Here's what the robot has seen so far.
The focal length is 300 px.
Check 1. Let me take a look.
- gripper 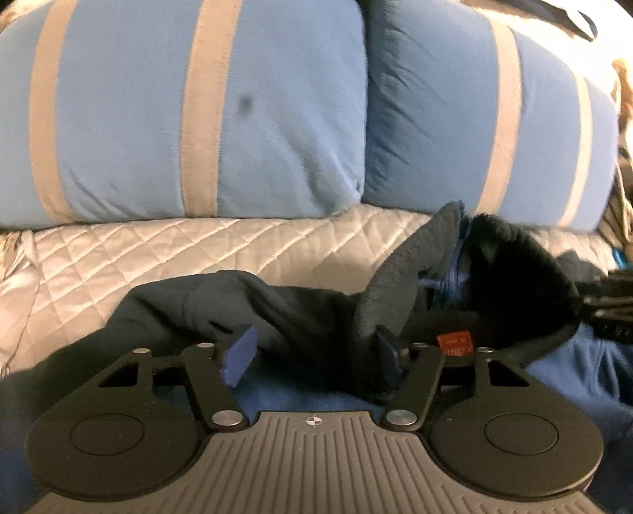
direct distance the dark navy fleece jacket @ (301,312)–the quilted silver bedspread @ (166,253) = 150 millimeters
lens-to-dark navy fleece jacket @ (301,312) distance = 196 millimeters
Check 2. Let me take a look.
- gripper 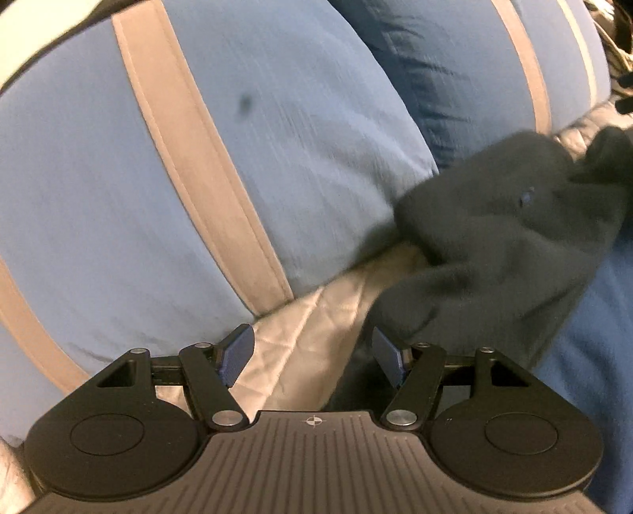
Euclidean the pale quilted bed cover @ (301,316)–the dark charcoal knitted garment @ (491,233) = 161 millimeters
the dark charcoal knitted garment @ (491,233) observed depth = 178 millimeters
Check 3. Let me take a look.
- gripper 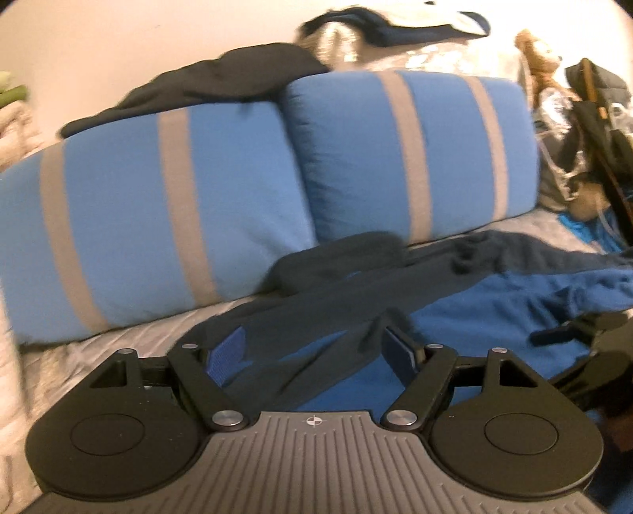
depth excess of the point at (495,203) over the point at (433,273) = 96 millimeters
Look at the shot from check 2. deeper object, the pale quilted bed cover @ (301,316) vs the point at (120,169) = the pale quilted bed cover @ (301,316)
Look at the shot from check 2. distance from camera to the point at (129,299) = 177 millimeters
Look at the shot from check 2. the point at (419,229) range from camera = 200 millimeters
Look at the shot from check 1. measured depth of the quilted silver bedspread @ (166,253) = 253 millimeters
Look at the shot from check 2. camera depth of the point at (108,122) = 144 millimeters
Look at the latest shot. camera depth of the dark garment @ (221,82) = 368 millimeters
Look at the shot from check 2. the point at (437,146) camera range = 239 millimeters
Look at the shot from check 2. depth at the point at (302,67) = 181 millimeters
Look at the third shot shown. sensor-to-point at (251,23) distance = 497 millimeters
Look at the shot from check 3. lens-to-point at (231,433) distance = 54 millimeters
